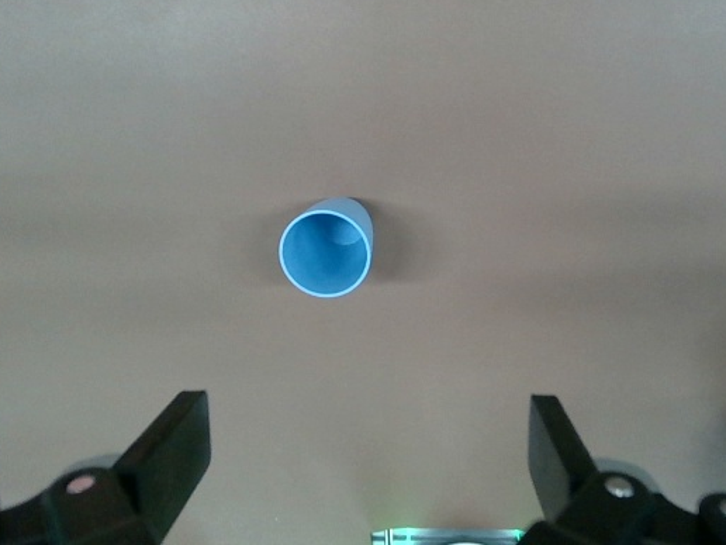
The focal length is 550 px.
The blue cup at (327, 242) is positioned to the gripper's left.
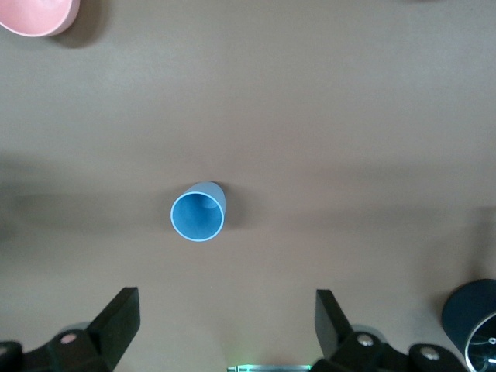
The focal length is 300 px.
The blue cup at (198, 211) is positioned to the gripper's left.
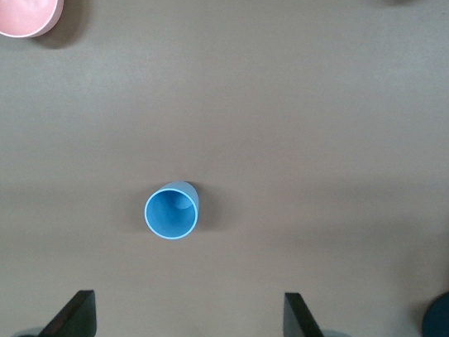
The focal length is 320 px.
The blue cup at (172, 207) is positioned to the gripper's left.
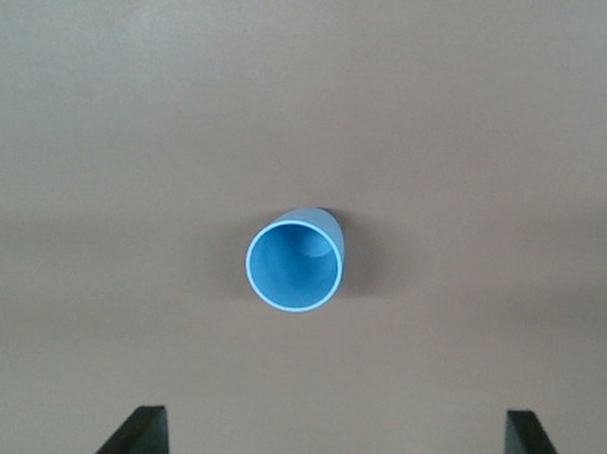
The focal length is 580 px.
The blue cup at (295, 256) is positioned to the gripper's left.
